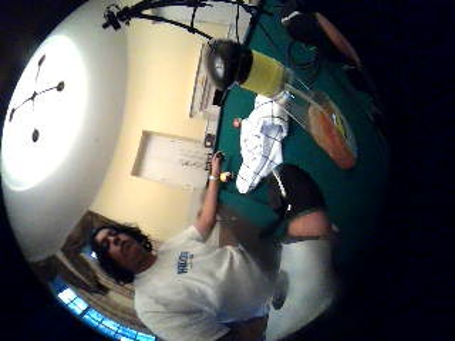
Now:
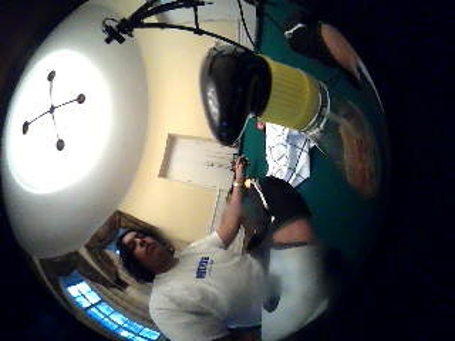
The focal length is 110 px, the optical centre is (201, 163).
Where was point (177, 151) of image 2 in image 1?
[150, 149]
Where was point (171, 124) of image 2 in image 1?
[146, 120]
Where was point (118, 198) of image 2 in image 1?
[90, 197]
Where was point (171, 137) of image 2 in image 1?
[145, 134]
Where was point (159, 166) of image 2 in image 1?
[132, 165]
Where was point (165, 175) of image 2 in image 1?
[138, 174]
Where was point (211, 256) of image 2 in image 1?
[190, 250]
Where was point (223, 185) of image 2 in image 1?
[198, 184]
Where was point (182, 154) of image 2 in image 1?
[157, 152]
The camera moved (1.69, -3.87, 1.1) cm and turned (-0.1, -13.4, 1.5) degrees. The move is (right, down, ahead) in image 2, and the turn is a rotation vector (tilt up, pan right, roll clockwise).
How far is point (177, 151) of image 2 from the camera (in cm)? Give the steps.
Same point in image 1: (150, 149)
Lens distortion: small
Without the rotation = (150, 149) rotated by (0.1, 13.4, -1.5) degrees = (178, 151)
Disparity in x = 178 - 177 = 1 px, too small to triangulate
Depth by eye ≈ 347.2 cm
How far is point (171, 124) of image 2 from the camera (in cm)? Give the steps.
Same point in image 1: (146, 120)
Lens distortion: too large to triangulate
Depth by eye ≈ 328.4 cm
